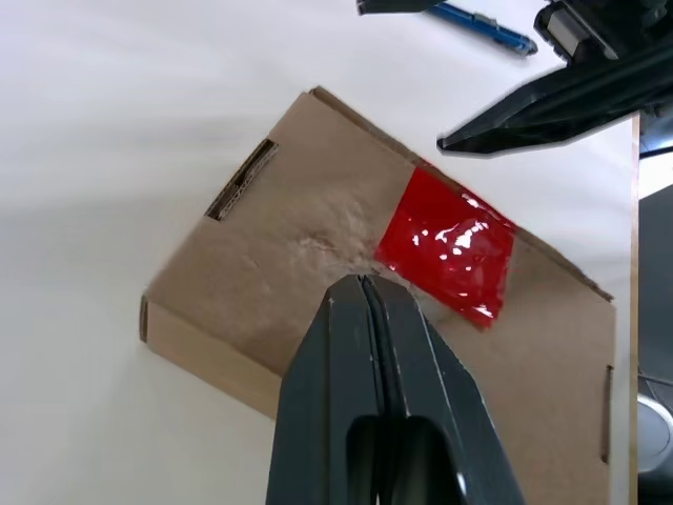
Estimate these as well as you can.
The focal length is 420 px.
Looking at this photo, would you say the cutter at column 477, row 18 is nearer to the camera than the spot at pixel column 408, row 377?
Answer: No.
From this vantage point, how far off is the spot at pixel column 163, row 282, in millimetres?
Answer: About 93 millimetres.
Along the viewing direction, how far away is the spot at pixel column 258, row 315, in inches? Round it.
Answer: About 4 inches.
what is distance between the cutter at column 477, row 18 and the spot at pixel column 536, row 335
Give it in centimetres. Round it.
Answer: About 22 centimetres.
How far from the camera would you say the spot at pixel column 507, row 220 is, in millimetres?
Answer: About 138 millimetres.
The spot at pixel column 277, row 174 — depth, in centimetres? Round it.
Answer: About 12 centimetres.
